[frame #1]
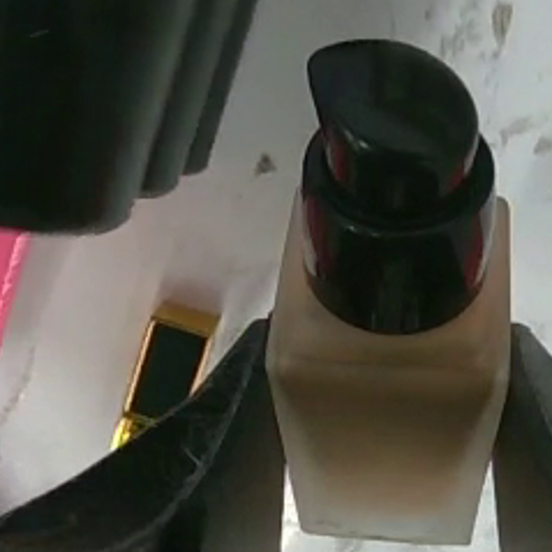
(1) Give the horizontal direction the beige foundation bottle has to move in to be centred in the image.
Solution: left
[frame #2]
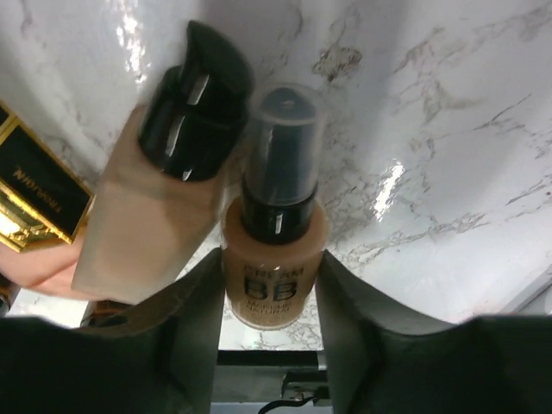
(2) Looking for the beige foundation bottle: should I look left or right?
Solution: left
